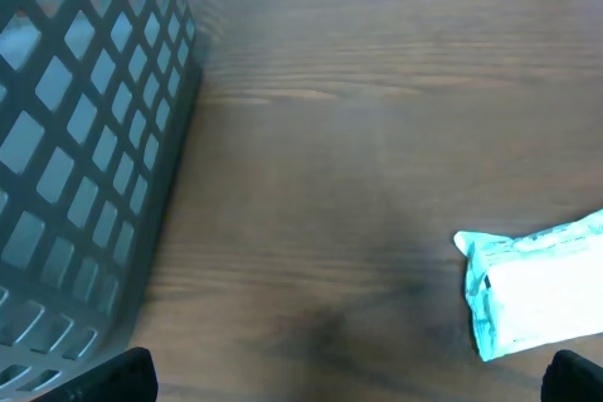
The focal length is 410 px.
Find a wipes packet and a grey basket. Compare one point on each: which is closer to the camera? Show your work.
Wipes packet: pixel (565, 282), depth: about 23.8 cm
Grey basket: pixel (71, 73), depth: about 19.9 cm
Comparison: 19.9 < 23.8
Closer: grey basket
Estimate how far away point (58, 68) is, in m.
0.190
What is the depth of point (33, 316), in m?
0.181
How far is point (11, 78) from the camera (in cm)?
16.5
